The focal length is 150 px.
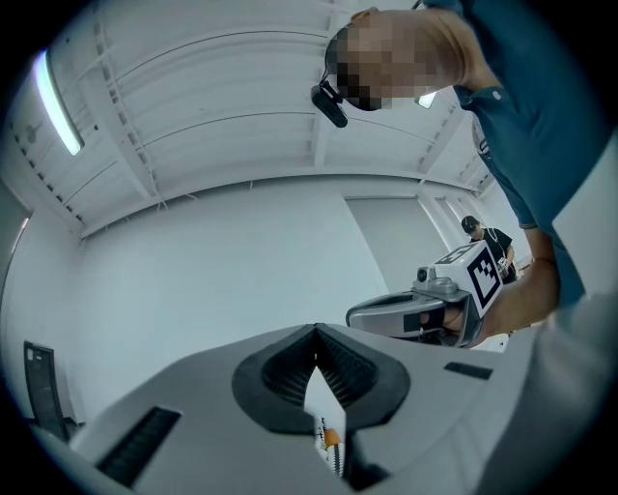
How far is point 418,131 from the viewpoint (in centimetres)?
142.3

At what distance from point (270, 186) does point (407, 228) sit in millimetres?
1803

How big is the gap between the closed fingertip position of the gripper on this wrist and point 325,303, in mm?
990

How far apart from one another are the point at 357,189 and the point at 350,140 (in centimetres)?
61.1

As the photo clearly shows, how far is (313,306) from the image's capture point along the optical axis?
1.012 meters

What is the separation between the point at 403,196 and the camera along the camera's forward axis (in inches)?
80.58

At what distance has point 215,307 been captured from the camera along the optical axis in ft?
3.009

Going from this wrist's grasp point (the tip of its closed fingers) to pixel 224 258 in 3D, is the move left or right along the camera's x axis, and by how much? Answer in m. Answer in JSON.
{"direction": "left", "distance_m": 0.713}

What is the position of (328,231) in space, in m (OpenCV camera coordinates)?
(0.170, -0.175, 1.338)

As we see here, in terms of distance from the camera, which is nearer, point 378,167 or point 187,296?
point 187,296

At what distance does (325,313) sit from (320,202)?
108.3cm

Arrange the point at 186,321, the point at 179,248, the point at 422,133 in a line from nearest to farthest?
the point at 186,321, the point at 179,248, the point at 422,133

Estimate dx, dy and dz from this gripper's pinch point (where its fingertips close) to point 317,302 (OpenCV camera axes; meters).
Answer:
(0.041, 0.325, 0.921)

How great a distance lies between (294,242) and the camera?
123.9 centimetres

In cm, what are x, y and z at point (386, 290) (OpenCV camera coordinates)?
(65.7, 34.6, 115.0)

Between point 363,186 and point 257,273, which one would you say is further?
point 363,186

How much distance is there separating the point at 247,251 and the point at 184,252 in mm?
609

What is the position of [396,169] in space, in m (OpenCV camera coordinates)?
(1.271, -1.196, 1.814)

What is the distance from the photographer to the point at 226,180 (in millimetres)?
1339

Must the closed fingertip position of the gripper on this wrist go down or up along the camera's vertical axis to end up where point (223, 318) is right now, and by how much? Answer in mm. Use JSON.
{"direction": "down", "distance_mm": 430}

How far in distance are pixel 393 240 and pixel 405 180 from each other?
124.6cm

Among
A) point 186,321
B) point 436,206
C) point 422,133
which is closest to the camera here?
point 186,321

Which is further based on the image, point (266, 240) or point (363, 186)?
point (363, 186)

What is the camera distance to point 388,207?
1.865m

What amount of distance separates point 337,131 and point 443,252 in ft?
7.144

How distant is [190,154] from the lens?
45.49 inches

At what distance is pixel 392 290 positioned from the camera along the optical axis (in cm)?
129.9
